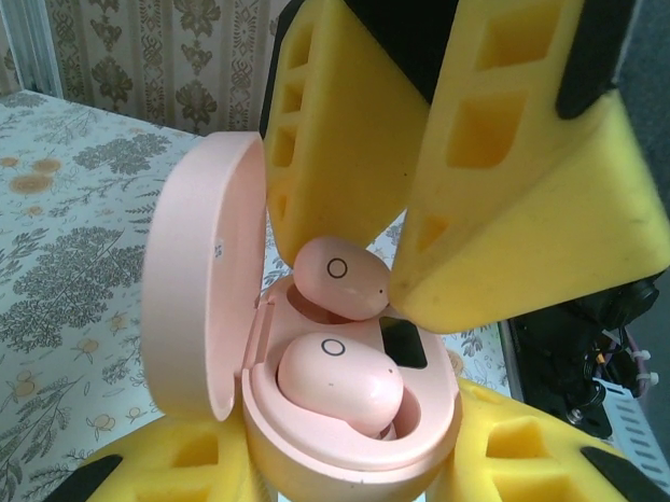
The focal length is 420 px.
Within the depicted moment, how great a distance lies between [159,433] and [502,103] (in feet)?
0.235

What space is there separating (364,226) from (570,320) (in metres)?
0.351

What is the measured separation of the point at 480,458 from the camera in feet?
0.199

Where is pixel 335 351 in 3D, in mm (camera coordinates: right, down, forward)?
(0, 16, 68)

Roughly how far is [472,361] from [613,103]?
38.7 cm

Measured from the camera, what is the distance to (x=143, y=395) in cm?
30.5

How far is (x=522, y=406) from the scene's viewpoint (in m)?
0.074

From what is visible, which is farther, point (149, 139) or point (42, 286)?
point (149, 139)

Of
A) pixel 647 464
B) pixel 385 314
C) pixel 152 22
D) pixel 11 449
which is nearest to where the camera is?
pixel 385 314

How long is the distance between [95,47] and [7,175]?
0.969 feet

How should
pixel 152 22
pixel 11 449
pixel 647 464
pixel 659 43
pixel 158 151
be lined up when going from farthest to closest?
1. pixel 152 22
2. pixel 158 151
3. pixel 647 464
4. pixel 11 449
5. pixel 659 43

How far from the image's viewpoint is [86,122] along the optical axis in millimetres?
598

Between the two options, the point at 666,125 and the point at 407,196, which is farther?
the point at 407,196

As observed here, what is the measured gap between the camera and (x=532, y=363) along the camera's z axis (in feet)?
1.302

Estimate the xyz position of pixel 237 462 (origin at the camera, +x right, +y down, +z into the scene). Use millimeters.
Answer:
(-14, 31, 61)

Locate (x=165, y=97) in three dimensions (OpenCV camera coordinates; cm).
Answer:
(-27.5, -24.9, 68.1)

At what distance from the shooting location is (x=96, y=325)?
0.342 metres

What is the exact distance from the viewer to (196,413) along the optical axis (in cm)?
6.1

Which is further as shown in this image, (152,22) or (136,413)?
(152,22)

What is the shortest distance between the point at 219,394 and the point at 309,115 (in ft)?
0.195

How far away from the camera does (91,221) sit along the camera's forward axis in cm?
43.9

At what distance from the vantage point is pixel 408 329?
8.8 cm
